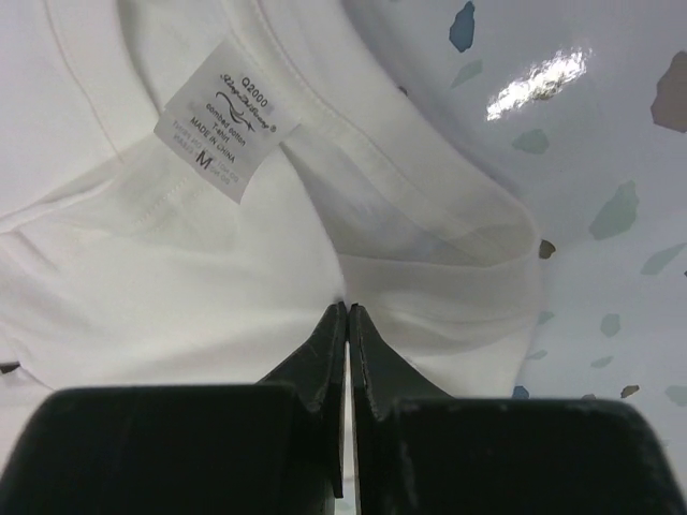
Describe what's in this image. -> A wrist-camera view of a gripper over a white T-shirt with a neck tag, lying on a glossy pale speckled surface.
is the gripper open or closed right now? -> Closed, fingertips together.
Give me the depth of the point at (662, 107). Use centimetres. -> 11.1 cm
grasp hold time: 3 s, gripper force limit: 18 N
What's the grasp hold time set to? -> 3 s
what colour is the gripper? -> The gripper is black.
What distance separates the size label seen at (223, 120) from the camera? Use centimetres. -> 12.8 cm
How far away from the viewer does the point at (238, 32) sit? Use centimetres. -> 11.7 cm
